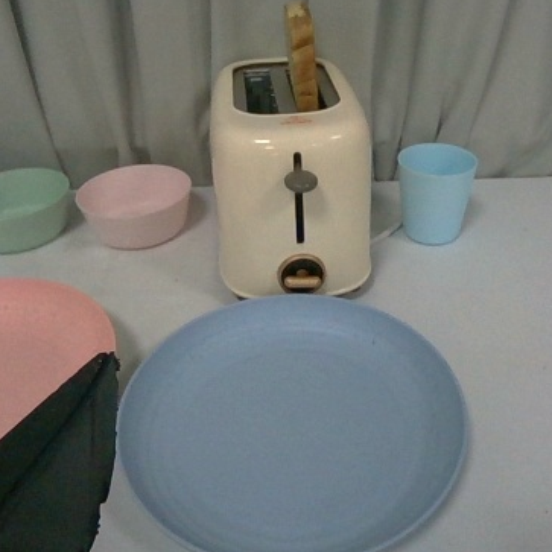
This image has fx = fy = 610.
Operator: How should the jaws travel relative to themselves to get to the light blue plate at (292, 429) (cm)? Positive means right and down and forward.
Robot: -0.8, 25.5, 20.5
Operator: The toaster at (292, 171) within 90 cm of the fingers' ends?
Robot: Yes.
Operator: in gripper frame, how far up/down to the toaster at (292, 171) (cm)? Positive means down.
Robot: 12.6
